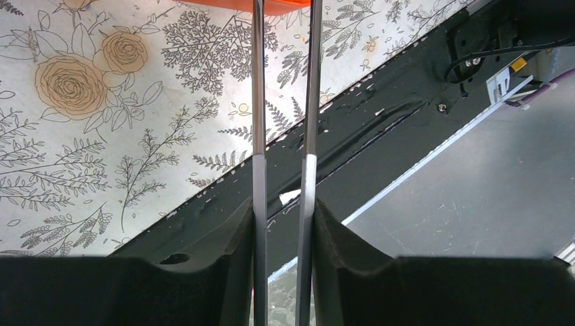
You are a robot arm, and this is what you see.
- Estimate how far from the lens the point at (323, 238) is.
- 94 millimeters
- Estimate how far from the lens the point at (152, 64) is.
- 205 millimeters
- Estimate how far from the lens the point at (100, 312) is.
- 30 millimeters
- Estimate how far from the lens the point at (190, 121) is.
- 227 millimeters
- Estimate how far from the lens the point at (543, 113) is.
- 385 millimeters
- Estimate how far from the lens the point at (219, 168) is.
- 248 millimeters
